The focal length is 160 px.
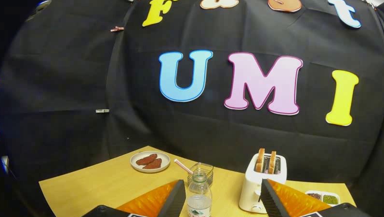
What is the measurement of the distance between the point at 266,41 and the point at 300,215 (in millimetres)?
743

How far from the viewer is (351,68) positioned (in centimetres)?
41.0

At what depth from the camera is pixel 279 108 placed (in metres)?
0.588

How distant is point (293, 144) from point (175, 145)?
2.076ft

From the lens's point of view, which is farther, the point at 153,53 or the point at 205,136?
the point at 153,53

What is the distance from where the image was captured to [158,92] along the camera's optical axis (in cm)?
92.3

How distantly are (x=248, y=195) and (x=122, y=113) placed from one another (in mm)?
1033

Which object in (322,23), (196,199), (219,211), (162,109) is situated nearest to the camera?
(196,199)

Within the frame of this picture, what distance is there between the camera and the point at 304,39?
513 millimetres

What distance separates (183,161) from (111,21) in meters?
1.332

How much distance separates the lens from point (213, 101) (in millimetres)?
742

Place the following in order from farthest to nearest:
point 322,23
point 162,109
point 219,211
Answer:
point 162,109, point 322,23, point 219,211

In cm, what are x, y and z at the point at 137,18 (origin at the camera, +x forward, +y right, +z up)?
(102.1, -48.9, 81.9)

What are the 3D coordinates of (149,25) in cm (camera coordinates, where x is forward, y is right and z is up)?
(95.4, -33.7, 66.0)

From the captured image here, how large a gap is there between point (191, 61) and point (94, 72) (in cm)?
76.8

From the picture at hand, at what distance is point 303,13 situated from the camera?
493 mm

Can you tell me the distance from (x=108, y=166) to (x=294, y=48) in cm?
109.3

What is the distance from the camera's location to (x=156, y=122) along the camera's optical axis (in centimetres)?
95.4

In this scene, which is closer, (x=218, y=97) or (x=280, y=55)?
(x=280, y=55)

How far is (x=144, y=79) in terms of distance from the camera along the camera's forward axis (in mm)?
973

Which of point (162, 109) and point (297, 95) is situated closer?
point (297, 95)

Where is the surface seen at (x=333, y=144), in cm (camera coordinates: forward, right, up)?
(47.5, 62.2, -18.1)

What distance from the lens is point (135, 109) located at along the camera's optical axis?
106.1 cm
